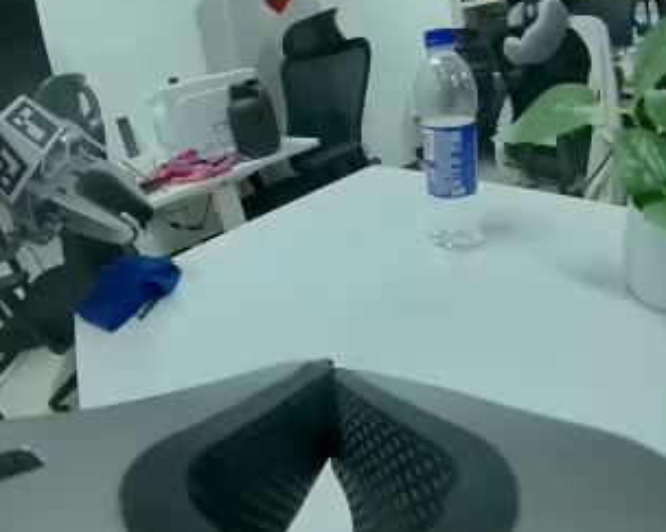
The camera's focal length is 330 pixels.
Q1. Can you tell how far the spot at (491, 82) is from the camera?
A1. 202.6 cm

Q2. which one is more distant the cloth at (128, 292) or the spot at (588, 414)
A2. The cloth at (128, 292)

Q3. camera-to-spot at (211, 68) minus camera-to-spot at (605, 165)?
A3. 52.4 cm

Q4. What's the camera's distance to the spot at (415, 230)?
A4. 42.1 cm

